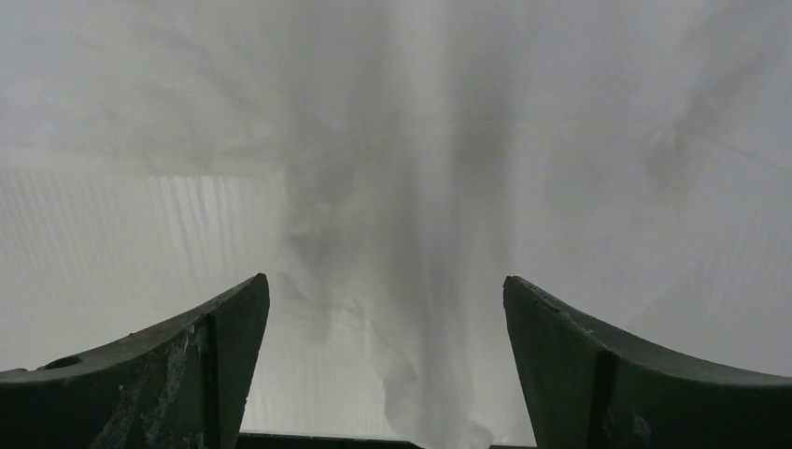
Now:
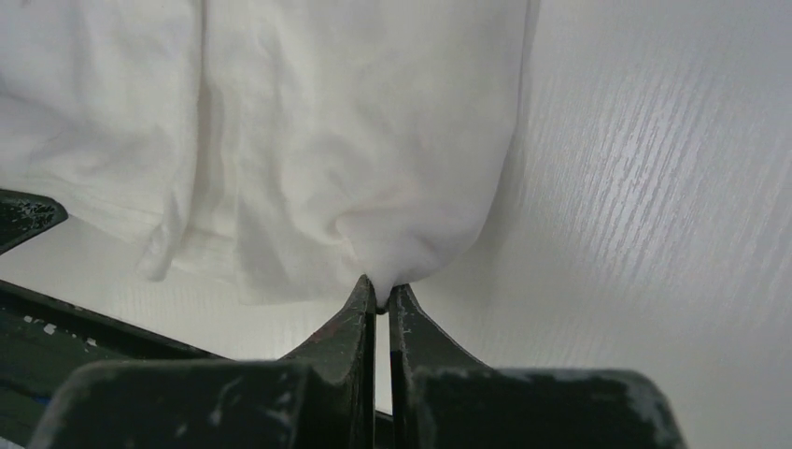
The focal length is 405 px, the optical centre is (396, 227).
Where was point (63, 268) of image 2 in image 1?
out of view
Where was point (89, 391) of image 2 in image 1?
on the gripper
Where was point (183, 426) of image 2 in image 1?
on the gripper
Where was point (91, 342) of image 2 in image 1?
out of view
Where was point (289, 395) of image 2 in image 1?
on the gripper
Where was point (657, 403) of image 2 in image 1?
on the gripper
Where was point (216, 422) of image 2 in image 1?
on the gripper
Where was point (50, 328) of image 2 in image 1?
out of view
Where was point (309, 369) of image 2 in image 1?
on the gripper
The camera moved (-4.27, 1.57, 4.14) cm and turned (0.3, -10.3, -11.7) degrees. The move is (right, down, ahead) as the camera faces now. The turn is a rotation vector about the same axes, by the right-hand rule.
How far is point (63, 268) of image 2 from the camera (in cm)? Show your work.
Match in image 1: out of view, so can't triangulate
Estimated depth ~ 22.8 cm
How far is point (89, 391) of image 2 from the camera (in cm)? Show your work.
Match in image 1: it moves with the camera, so can't triangulate
Estimated depth ~ 3.3 cm
